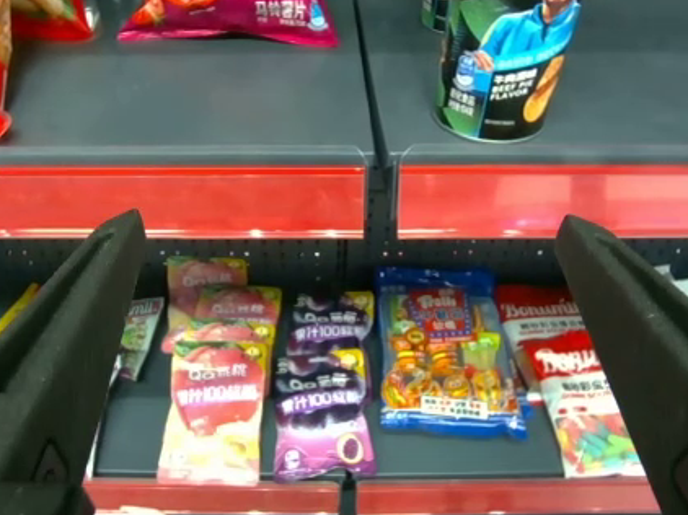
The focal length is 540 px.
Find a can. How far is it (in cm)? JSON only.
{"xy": [516, 7], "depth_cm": 26.0}
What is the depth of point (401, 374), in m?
0.628
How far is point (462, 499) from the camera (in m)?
0.582
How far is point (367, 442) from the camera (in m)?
0.590
